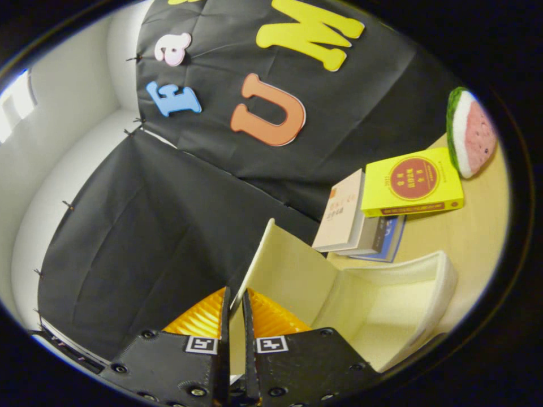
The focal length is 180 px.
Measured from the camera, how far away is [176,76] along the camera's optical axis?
64.4 cm

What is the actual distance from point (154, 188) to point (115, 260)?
0.558m

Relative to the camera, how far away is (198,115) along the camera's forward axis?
34.05 inches

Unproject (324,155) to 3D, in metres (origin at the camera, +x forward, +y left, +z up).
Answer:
(0.747, -0.236, 0.238)

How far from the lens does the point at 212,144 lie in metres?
0.986

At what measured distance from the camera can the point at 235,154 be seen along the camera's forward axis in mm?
976

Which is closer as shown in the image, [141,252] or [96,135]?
[141,252]

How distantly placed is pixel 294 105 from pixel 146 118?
1.199 metres

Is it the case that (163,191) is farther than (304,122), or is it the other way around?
(163,191)

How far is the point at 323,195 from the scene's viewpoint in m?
0.911

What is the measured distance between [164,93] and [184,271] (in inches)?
47.50

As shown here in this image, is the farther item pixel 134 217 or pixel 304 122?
pixel 134 217

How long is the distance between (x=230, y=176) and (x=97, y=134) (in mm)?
1705

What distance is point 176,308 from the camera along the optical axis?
69.6 cm

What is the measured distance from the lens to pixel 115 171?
85.7 cm

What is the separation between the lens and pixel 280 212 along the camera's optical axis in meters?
1.020

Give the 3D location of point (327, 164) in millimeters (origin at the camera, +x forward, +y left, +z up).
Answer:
(774, -256, 199)

